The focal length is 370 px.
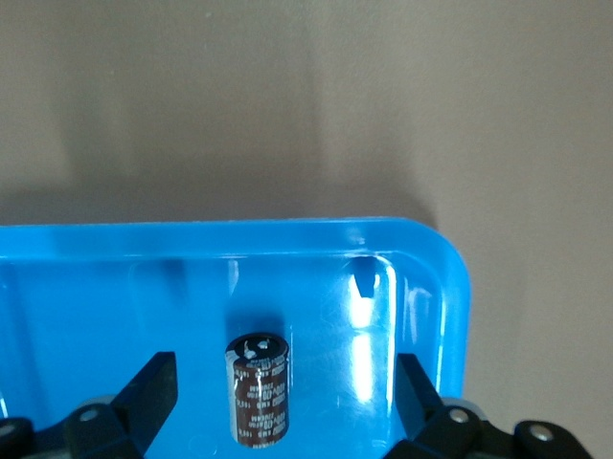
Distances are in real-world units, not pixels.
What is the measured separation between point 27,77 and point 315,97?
0.129 m

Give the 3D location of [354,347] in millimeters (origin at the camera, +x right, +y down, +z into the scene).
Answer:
(24, 60, 194)

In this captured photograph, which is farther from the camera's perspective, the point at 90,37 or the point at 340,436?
the point at 340,436

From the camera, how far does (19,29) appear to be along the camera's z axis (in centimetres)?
16.0

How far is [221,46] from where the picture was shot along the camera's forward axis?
161 mm

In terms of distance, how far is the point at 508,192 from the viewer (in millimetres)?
176

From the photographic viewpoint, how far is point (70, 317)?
190 millimetres

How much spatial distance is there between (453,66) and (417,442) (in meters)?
0.150

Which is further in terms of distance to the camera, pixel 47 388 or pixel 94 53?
pixel 47 388

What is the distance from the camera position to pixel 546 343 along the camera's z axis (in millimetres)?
196

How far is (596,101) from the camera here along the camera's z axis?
0.166 metres

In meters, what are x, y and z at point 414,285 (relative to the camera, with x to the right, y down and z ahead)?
(0.049, 0.024, 0.174)

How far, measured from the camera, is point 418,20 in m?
0.158

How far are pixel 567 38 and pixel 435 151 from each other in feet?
0.236

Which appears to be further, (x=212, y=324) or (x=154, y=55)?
(x=212, y=324)

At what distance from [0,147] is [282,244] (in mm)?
143

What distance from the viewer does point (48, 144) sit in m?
0.172

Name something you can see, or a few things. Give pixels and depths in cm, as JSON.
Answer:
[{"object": "dark capacitor", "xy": [260, 390], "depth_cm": 16.7}]
